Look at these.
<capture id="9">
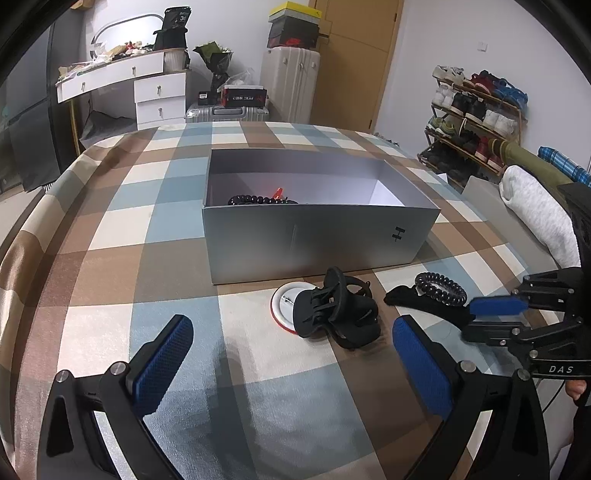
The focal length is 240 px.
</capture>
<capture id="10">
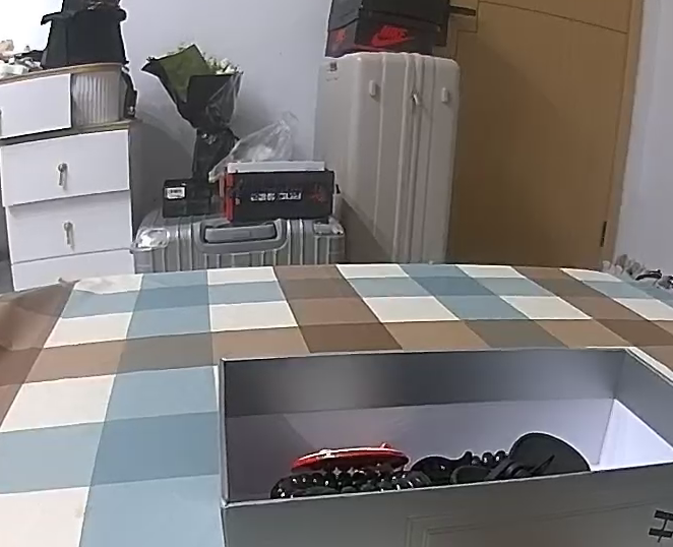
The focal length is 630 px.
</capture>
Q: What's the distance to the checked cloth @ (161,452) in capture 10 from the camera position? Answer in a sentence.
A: Judging by eye, the checked cloth @ (161,452) in capture 10 is 29.0 centimetres from the camera.
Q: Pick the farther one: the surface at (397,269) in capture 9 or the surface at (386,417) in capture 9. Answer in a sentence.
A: Of the two, the surface at (397,269) in capture 9 and the surface at (386,417) in capture 9, the farther is the surface at (397,269) in capture 9.
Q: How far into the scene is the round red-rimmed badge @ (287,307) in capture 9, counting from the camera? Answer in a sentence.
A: The distance between the lens and the round red-rimmed badge @ (287,307) in capture 9 is 15.5 centimetres.
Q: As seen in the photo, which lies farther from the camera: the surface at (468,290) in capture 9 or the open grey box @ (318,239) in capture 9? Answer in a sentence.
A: As for the surface at (468,290) in capture 9 and the open grey box @ (318,239) in capture 9, the farther away is the surface at (468,290) in capture 9.
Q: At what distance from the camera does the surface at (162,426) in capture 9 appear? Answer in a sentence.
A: The z-distance from the camera to the surface at (162,426) in capture 9 is 8.0 centimetres.
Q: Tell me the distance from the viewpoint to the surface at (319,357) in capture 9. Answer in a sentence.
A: The surface at (319,357) in capture 9 appears at a camera distance of 13.2 centimetres.
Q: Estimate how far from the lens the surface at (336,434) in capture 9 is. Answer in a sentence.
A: The camera sees the surface at (336,434) in capture 9 at a depth of 9.4 centimetres.
